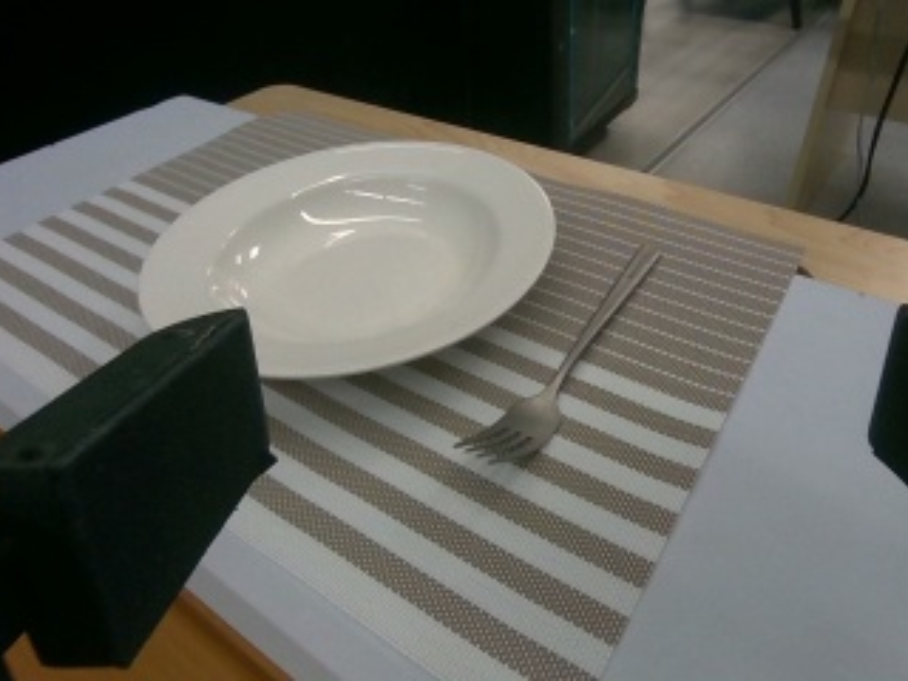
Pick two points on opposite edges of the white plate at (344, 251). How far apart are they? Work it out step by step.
Actual size ≈ 20.8 cm
Edge pixels: (140, 311), (552, 208)
Apparent size = √((552 - 140)² + (311 - 208)²) = 425 px
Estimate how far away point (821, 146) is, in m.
1.50
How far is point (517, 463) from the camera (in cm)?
25.6
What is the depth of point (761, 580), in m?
0.21
